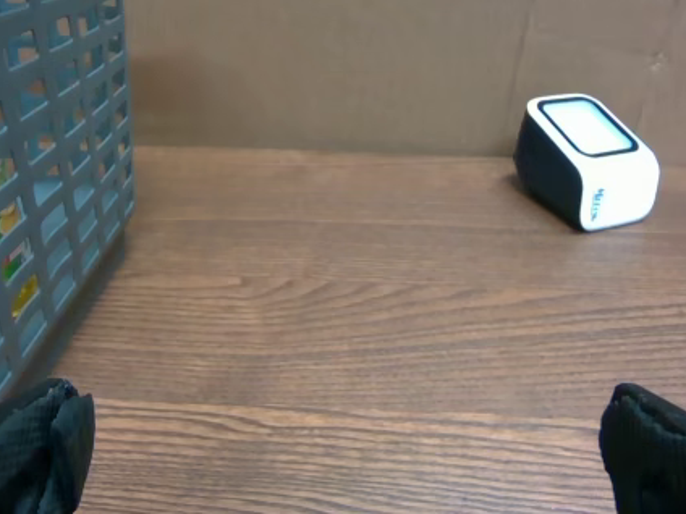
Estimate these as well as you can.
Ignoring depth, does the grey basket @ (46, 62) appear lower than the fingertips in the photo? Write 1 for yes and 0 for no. 0
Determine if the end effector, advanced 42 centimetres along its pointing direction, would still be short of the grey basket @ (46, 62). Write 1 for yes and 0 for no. 0
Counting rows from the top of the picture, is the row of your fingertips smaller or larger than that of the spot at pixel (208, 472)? smaller
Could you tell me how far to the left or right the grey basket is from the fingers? 14.1 centimetres to the left
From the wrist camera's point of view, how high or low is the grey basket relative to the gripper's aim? 3.1 centimetres up
